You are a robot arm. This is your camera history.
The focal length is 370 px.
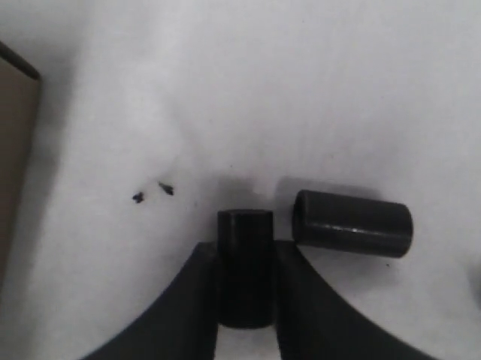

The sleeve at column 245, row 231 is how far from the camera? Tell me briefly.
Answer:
It's 10.7 centimeters away.
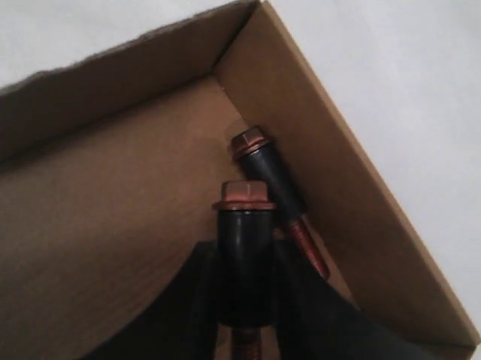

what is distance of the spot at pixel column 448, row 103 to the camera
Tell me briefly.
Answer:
About 23.1 centimeters from the camera.
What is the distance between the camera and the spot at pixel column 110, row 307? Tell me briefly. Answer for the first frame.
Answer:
Its depth is about 11.9 centimeters.
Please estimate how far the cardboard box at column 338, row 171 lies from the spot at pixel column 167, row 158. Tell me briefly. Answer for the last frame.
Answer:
6.8 centimeters
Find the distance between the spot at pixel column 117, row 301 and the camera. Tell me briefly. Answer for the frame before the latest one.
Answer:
It's roughly 11.9 centimeters from the lens.
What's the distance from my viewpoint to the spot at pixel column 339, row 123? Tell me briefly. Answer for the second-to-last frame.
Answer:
The spot at pixel column 339, row 123 sits about 13.1 centimeters away.
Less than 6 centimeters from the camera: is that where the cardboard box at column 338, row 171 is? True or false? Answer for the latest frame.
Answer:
false
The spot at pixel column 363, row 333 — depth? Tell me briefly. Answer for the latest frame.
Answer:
The camera is 6.7 centimeters from the spot at pixel column 363, row 333.
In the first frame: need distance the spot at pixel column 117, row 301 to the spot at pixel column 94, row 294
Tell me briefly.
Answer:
The distance is about 0.7 centimeters.
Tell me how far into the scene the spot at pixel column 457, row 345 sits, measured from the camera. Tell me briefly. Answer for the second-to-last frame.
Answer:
Looks like 12.9 centimeters.
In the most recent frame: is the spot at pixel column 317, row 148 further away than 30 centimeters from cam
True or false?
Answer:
false
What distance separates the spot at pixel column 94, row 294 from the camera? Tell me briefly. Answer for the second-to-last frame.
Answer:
Looks like 11.9 centimeters.
